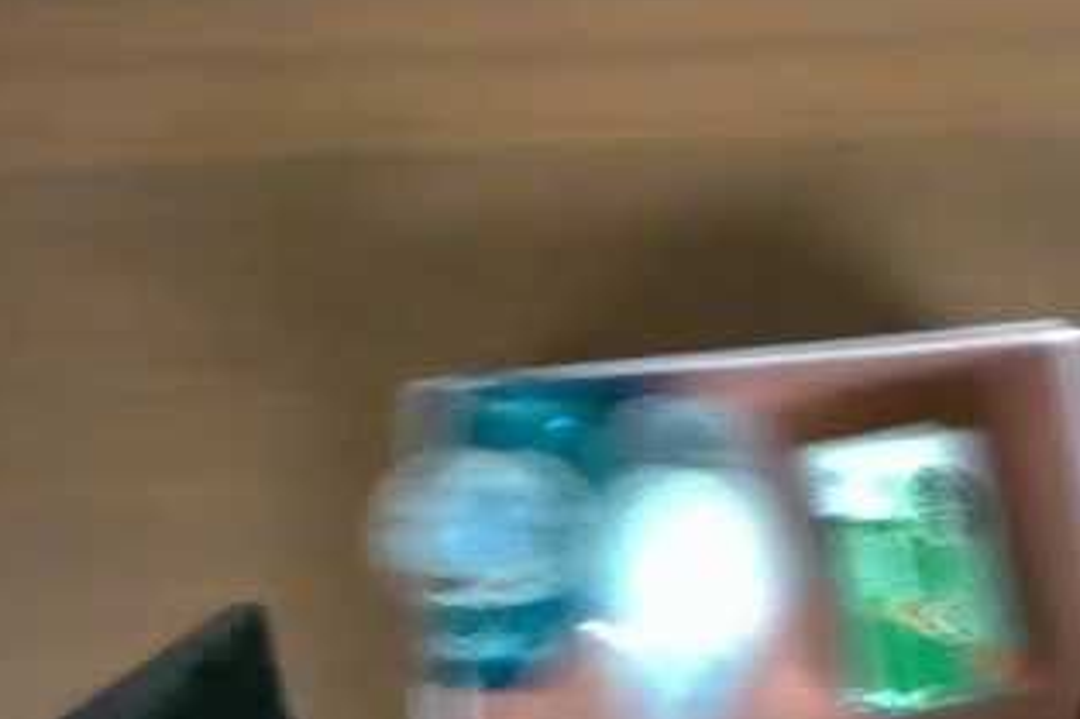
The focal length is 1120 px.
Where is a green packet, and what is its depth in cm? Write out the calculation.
Location: (930, 641)
Endpoints: (892, 433), (939, 704)
Span in the image = sqrt((939 - 892)^2 + (704 - 433)^2) = 275 px
True span ≈ 8.9 cm
Distance from the camera = focal length * true span / span in the image = 1120 * 8.9 / 275 = 36.2 cm
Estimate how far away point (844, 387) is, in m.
0.401
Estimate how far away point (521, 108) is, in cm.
43.2
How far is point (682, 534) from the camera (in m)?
0.267
